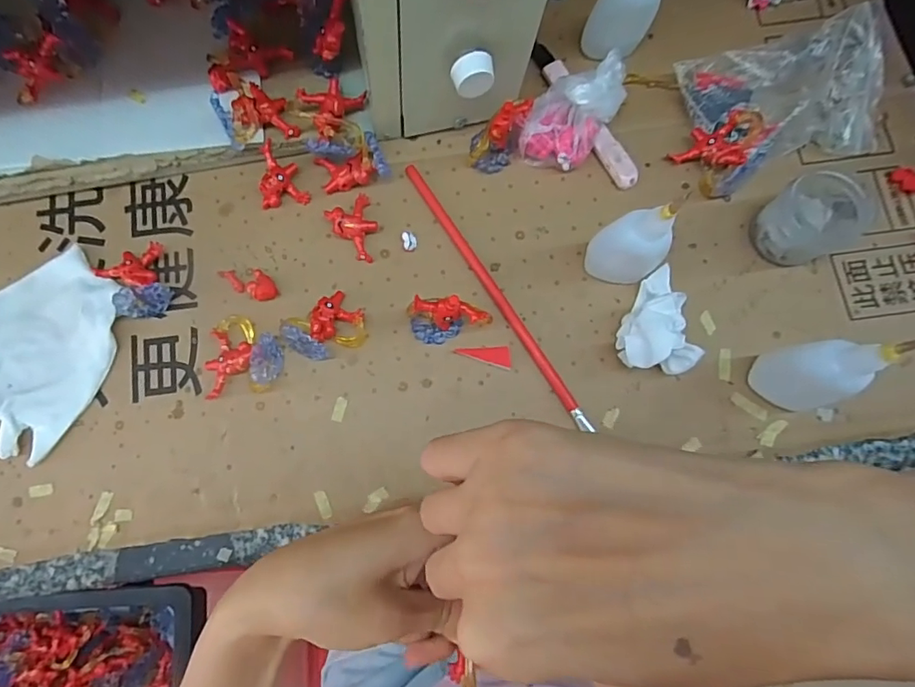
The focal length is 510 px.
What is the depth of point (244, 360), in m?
0.34
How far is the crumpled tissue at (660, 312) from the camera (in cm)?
34.2
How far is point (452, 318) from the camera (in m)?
0.33
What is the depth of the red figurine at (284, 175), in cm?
37.3
